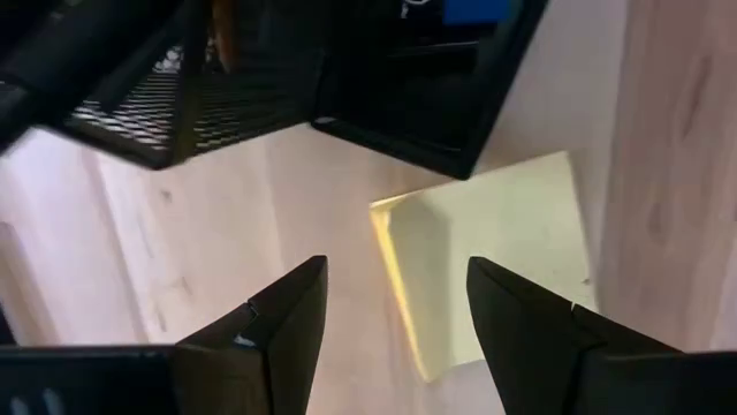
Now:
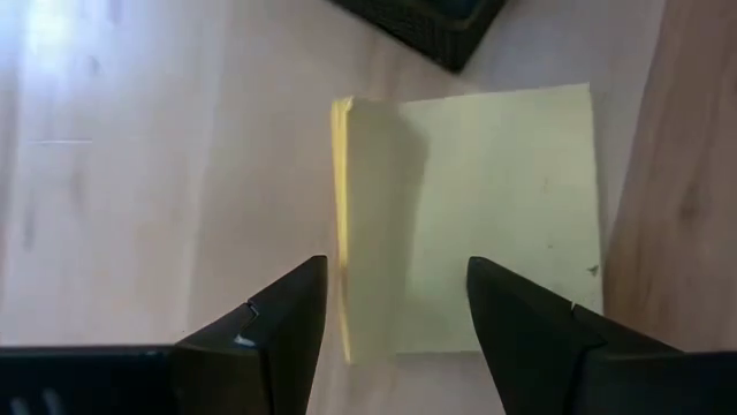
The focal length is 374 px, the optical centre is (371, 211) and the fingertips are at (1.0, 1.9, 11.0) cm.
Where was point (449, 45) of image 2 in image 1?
[454, 162]
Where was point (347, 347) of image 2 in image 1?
[423, 370]
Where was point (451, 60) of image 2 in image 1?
[459, 172]
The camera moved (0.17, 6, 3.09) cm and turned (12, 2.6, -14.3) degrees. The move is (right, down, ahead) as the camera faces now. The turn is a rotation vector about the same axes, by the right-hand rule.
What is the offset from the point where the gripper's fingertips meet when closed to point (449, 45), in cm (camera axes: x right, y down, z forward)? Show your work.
In image 1: (454, 162)
Lens distortion: small
Corrected for the turn = (454, 162) rotated by (-12, -2.6, 14.3) degrees = (436, 260)
Shift in y = 260 − 45 = 215 px
Pixels from centre = 260 − 211 = 49 px
Depth = (focal length × move down − pixels from centre × move ahead) / shift = (374 × 6 − 49 × 3.09) / 215 = (2244 − 151.41) / 215 = 2092.59 / 215 = 9.7 cm
Right of the camera = (x − centre x) × depth / focal length = (449 − 371) × 9.7 / 374 = 2.0 cm
Down from the camera = (y − centre y) × depth / focal length = (45 − 211) × 9.7 / 374 = -4.3 cm
From the fingertips = (right, down, depth) − fingertips = (2.0, -4.3, 9.7) − (1.0, 1.9, 11.0) = (1.0, -6.2, -1.3) cm
Between the fingers? no
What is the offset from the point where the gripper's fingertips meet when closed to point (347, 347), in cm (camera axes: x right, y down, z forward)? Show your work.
In image 1: (423, 370)
Lens distortion: small
Corrected for the turn = (423, 370) rotated by (-12, -2.6, 14.3) degrees = (355, 479)
Shift in y = 479 − 347 = 132 px
Pixels from centre = 479 − 211 = 268 px
Depth = (focal length × move down − pixels from centre × move ahead) / shift = (374 × 6 − 268 × 3.09) / 132 = (2244 − 828.12) / 132 = 1415.88 / 132 = 10.7 cm
Right of the camera = (x − centre x) × depth / focal length = (347 − 371) × 10.7 / 374 = -0.7 cm
Down from the camera = (y − centre y) × depth / focal length = (347 − 211) × 10.7 / 374 = 3.9 cm
From the fingertips = (right, down, depth) − fingertips = (-0.7, 3.9, 10.7) − (1.0, 1.9, 11.0) = (-1.7, 2.0, -0.3) cm
Between the fingers? maybe
